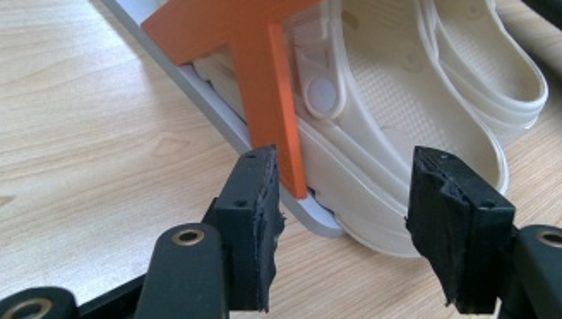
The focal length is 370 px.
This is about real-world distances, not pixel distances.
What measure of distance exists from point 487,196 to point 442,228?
1.3 cm

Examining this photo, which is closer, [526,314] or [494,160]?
[526,314]

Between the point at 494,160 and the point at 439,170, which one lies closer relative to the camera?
the point at 439,170

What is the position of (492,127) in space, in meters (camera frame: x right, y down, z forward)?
(0.133, -0.020, 0.225)

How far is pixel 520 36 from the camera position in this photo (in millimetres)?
419

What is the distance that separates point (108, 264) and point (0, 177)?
0.211 feet

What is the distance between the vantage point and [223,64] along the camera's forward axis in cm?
20.6

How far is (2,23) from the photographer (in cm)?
22.4

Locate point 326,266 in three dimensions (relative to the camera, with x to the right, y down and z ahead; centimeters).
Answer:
(2.5, 5.8, 19.7)

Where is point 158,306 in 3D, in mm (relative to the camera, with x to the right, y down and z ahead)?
(-19, 22, 57)

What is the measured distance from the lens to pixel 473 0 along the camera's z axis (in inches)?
10.62

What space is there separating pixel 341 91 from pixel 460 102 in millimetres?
79

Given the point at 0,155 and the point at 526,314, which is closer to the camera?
the point at 526,314

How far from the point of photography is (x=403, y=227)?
0.171m

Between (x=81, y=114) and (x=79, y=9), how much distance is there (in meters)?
0.083

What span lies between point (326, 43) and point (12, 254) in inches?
6.30

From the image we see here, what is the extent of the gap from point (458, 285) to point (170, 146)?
0.170 meters

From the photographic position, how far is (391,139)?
8.09 inches

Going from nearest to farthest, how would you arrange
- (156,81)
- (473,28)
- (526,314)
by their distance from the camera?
(526,314) < (156,81) < (473,28)

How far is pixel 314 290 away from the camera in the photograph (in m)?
0.188

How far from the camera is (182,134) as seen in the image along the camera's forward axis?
0.218 m

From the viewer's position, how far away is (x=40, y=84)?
21.0cm

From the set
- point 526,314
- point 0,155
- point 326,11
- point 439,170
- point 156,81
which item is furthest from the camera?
point 156,81
